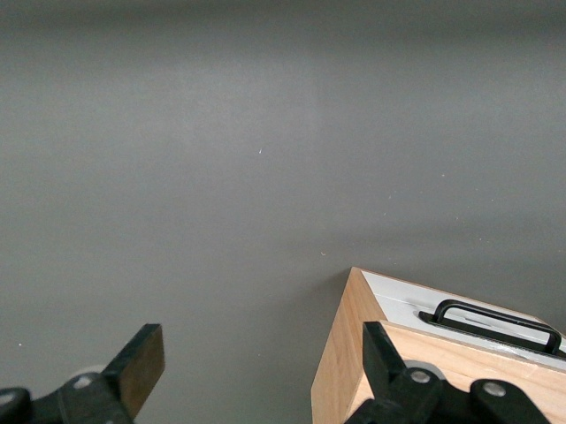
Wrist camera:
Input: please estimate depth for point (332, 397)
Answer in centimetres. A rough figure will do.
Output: It's 49 centimetres away.
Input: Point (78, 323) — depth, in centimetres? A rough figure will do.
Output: About 63 centimetres from the camera.
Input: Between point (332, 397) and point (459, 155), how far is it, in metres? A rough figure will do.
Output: Just about 0.43 metres.
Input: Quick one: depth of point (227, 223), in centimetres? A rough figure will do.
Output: 59 centimetres from the camera.
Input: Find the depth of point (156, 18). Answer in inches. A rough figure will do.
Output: Roughly 21 inches from the viewpoint.
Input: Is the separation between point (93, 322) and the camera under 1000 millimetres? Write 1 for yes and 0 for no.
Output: 1
